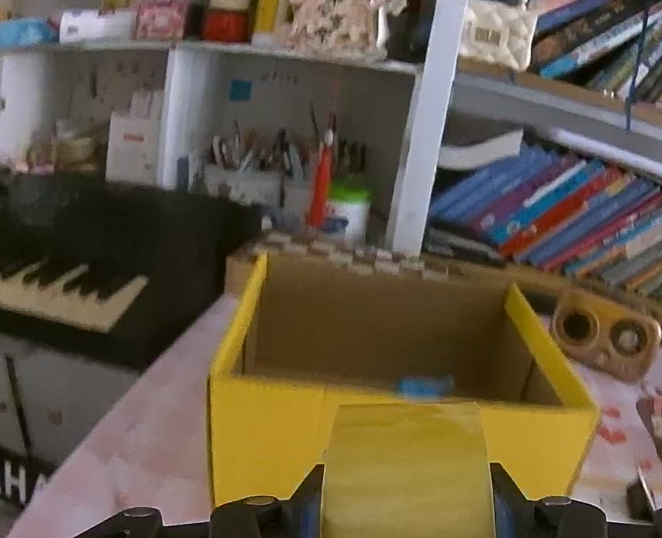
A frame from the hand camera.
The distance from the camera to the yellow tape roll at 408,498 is 0.108 meters.
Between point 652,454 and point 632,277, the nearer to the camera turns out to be point 652,454.
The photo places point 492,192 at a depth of 0.800 meters.
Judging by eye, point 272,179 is 0.924 meters from the camera.
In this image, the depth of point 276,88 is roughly 1.025 meters.
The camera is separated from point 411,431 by 0.125 meters.
